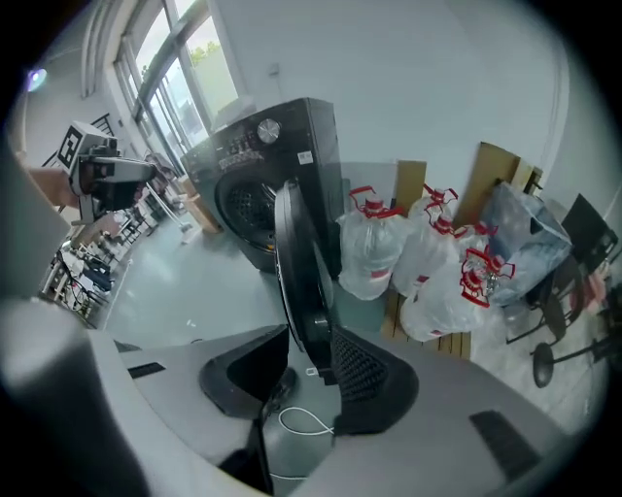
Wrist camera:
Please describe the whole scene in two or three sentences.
A wide fisheye view shows a bright room with pale walls, a greenish-grey floor and tall windows at the upper left. A dark front-loading washing machine stands with its door open, and beside it are several clear plastic bottles with red handles and some pieces of cardboard. At the left edge a hand holds a device with a black-and-white square marker on it, and the gripper's two dark fingers are at the bottom.
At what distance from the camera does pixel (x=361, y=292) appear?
~0.735 m.
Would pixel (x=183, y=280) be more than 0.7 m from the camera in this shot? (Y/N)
Y.
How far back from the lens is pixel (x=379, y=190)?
~0.888 m.
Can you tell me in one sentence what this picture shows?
A gripper is in front of a dark front-loading washing machine with its door open, next to several large clear plastic bottles with red handles.
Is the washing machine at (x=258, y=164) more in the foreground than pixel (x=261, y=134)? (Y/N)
N.
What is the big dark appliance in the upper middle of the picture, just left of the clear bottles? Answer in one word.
Washer
